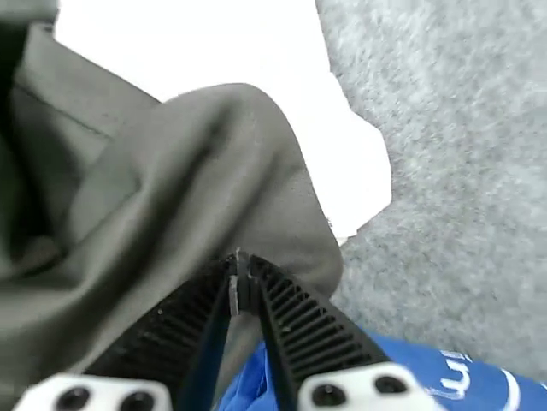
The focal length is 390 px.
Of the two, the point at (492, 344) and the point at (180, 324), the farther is the point at (492, 344).
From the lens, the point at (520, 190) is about 0.17 m away.
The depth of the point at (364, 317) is 0.18 m.
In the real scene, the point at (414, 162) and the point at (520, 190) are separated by 0.05 m, point to point.
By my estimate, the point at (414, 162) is 0.18 m from the camera.
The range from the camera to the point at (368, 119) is 0.18 m.
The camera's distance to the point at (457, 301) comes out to 0.18 m.
